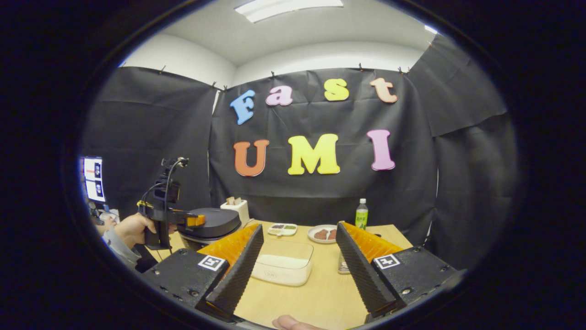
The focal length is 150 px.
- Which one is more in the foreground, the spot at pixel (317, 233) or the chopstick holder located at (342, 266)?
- the chopstick holder located at (342, 266)
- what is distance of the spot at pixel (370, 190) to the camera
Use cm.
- 87.5 cm
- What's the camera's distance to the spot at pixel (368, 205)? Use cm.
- 86.9 cm
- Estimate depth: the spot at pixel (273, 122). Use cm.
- 110.3 cm
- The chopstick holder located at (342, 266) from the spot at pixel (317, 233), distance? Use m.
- 0.359 m
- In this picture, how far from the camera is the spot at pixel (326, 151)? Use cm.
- 100.5 cm
